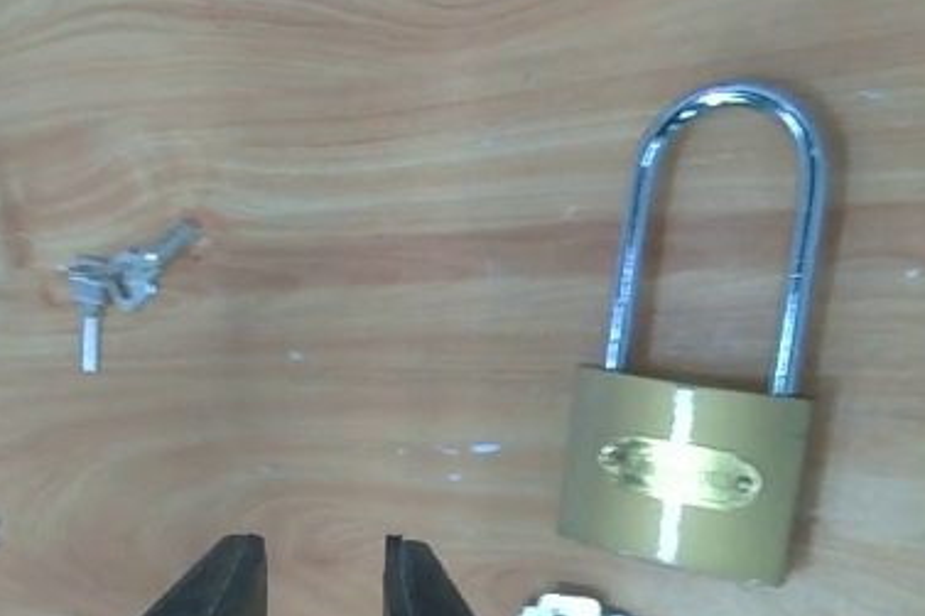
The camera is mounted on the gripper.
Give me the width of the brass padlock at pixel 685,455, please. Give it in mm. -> Close to 45 mm.
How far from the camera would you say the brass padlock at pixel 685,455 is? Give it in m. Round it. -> It's 0.25 m away.
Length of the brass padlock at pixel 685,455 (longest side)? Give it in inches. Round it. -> My estimate is 4 in.
